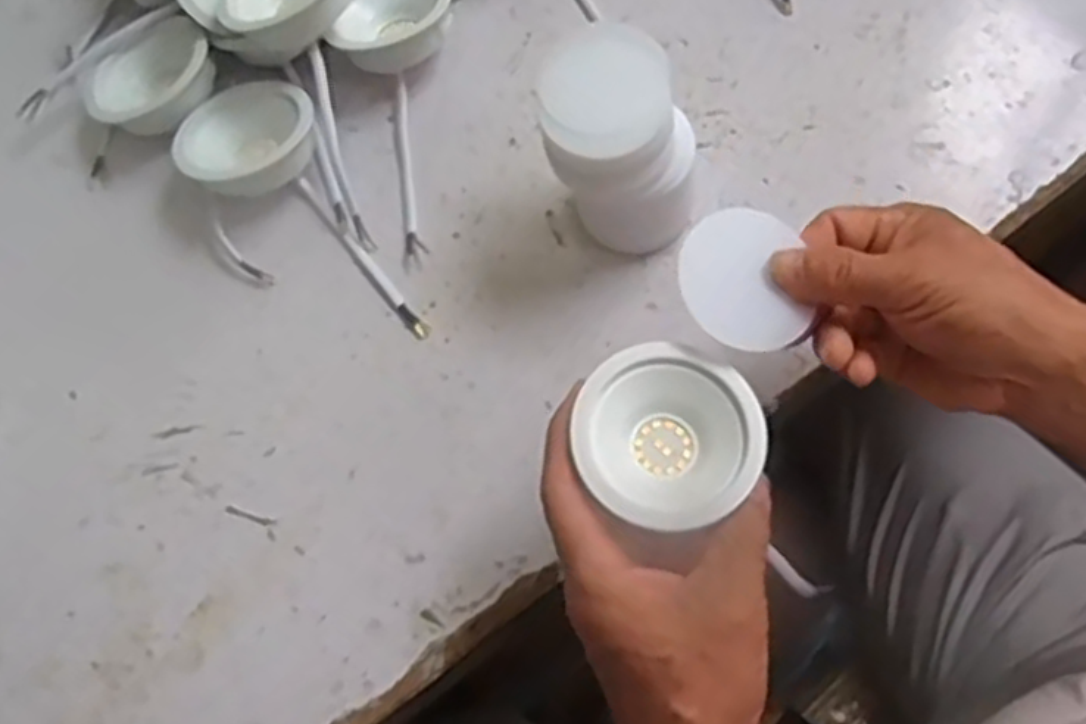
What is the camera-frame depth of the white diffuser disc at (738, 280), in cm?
38.6
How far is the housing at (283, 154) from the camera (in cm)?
49.6
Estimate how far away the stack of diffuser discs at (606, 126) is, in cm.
46.1
